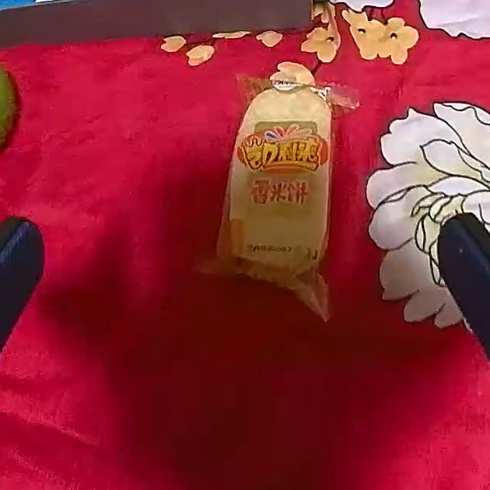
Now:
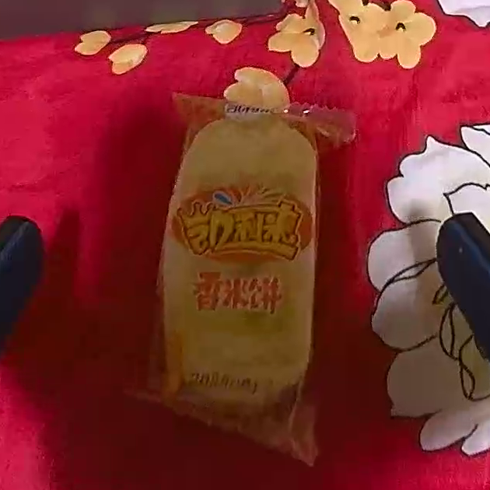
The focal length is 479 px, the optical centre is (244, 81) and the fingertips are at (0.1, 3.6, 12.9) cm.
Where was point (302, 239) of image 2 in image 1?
[322, 158]
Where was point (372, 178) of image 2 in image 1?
[370, 133]
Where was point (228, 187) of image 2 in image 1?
[275, 128]
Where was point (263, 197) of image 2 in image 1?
[297, 134]
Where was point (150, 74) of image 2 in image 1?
[217, 65]
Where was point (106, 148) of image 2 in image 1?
[185, 113]
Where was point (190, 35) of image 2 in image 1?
[245, 40]
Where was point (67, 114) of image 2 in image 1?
[155, 90]
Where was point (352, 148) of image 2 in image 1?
[356, 113]
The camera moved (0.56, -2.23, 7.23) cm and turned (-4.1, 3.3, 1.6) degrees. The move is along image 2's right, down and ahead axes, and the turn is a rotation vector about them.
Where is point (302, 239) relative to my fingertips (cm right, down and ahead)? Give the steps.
In image 1: (322, 158)
Lens distortion: small
Without the rotation = (322, 158) rotated by (4.1, -3.3, -1.6) degrees = (295, 121)
Parallax in y = 121 - 239 = -118 px
Pixels from centre = 121 - 81 = 40 px
Depth = (focal length * move down - pixels from centre * move ahead) / parallax = (479 * (-2.23) - 40 * 7.23) / (-118) = (-1068.17 - 289.2) / (-118) = -1357.37 / (-118) = 11.5 cm
Right of the camera ≈ 1.5 cm
Down from the camera ≈ 4.0 cm
Offset = (right, down, depth) - fingertips = (1.5, 4.0, 11.5) - (0.1, 3.6, 12.9) = (1.4, 0.4, -1.4) cm
Is that point where the fingertips would close? yes
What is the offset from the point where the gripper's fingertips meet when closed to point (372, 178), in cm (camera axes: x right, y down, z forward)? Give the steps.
In image 1: (370, 133)
Lens distortion: small
Without the rotation = (370, 133) rotated by (4.1, -3.3, -1.6) degrees = (341, 95)
Parallax in y = 95 - 178 = -83 px
Pixels from centre = 95 - 81 = 14 px
Depth = (focal length * move down - pixels from centre * move ahead) / parallax = (479 * (-2.23) - 14 * 7.23) / (-83) = (-1068.17 - 101.22) / (-83) = -1169.39 / (-83) = 14.1 cm
Right of the camera ≈ 3.9 cm
Down from the camera ≈ 3.0 cm
Offset = (right, down, depth) - fingertips = (3.9, 3.0, 14.1) - (0.1, 3.6, 12.9) = (3.8, -0.6, 1.2) cm
Is that point where the fingertips would close? maybe
